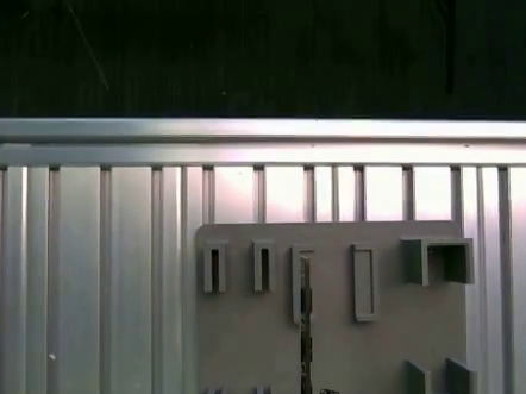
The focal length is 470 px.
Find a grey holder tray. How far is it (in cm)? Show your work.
Position in the image: (388, 279)
Opposite edges: (200, 344), (464, 340)
Size in the image = sqrt((464 - 200)^2 + (344 - 340)^2) = 264 px
Actual size ≈ 20.4 cm
Distance = focal length * actual size / size in the image = 470 * 20.4 / 264 = 36.3 cm
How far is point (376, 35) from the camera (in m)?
1.20
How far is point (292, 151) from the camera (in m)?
0.37
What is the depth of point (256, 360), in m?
0.36
